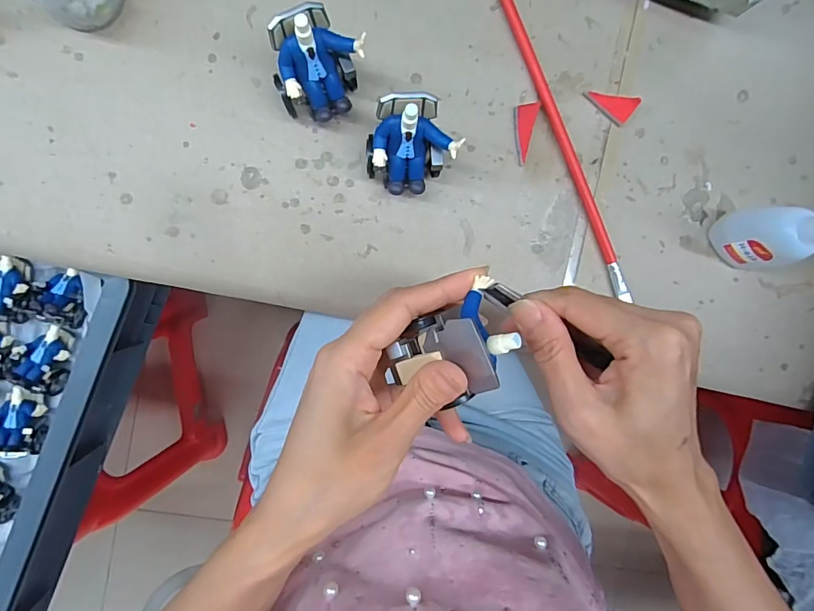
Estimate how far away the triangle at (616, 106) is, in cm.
32.3
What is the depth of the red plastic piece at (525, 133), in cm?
32.0
